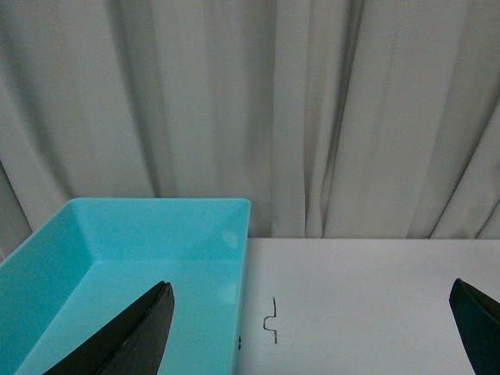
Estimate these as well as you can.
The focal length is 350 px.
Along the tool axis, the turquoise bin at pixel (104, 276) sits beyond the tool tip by 28.7 centimeters.
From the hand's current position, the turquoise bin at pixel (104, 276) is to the left.
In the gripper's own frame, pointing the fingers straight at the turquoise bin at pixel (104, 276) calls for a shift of 24.4 centimeters to the left and 24.4 centimeters down.
